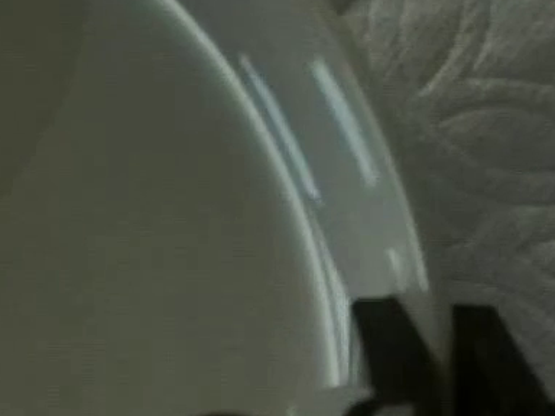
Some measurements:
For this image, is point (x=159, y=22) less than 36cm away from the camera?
yes
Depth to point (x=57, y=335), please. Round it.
around 22cm
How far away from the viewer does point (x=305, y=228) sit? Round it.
around 19cm
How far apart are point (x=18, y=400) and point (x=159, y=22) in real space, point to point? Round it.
around 9cm
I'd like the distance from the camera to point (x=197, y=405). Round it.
around 21cm
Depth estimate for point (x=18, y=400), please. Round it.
around 23cm
